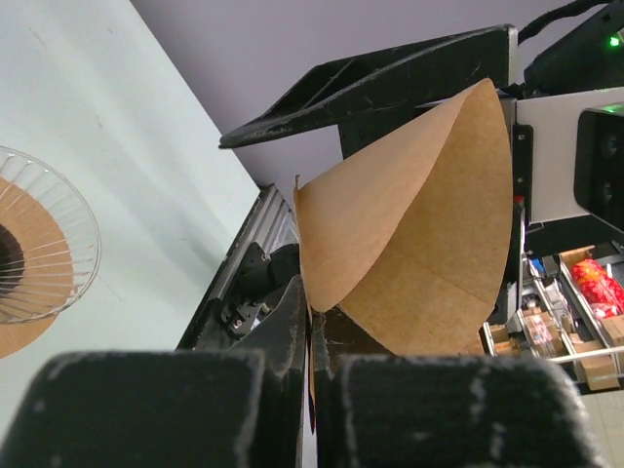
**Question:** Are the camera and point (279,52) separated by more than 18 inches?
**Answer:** Yes.

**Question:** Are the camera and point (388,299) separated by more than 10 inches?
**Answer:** No.

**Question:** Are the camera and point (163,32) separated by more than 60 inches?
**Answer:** No.

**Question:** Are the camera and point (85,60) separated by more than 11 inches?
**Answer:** Yes.

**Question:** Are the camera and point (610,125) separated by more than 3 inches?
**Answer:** Yes.

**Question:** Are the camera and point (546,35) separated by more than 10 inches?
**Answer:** Yes.

